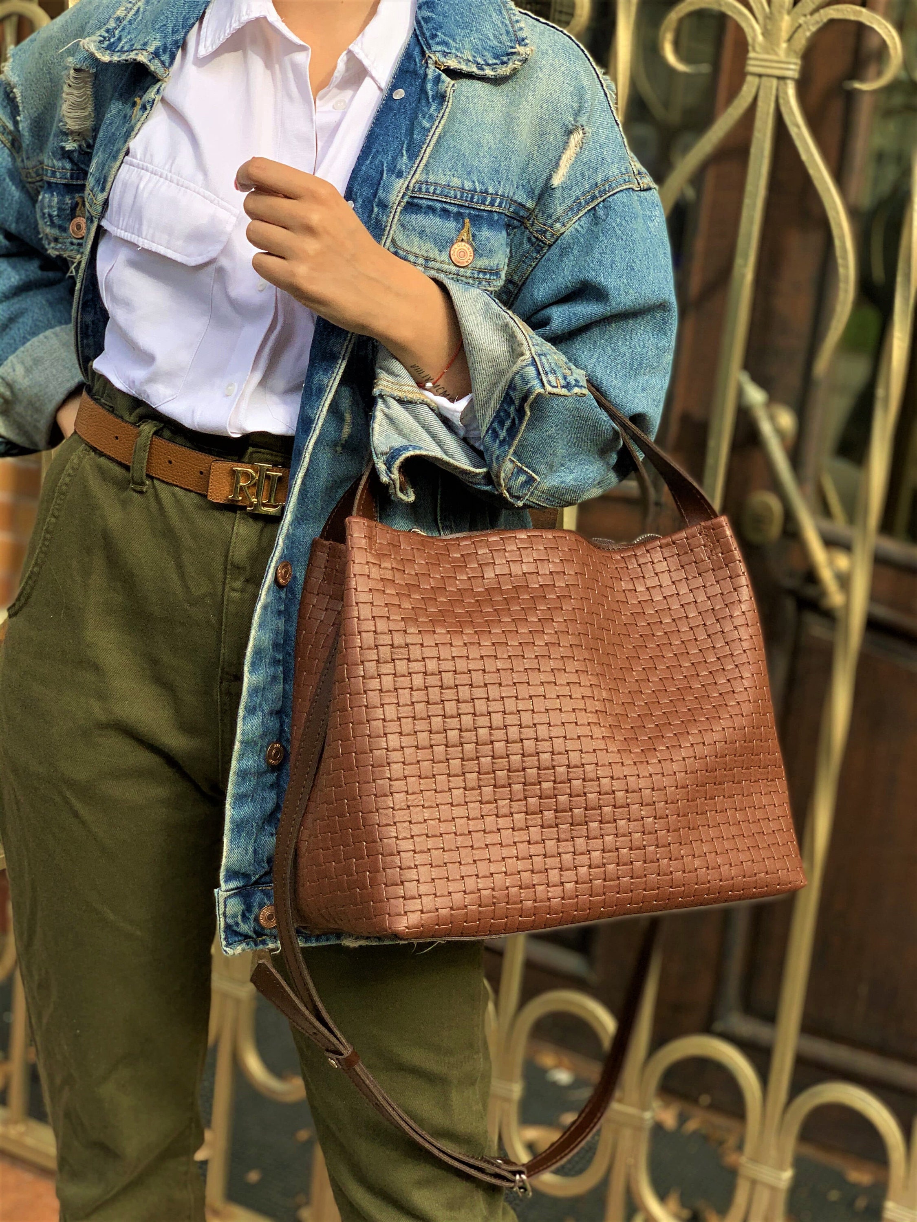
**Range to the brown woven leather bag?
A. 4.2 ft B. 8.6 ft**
A

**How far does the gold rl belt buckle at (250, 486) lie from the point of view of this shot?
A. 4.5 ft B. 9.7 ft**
A

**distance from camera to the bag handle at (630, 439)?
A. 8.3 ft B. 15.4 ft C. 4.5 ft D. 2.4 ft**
C

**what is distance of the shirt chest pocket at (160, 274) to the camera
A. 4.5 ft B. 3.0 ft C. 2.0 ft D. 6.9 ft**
A

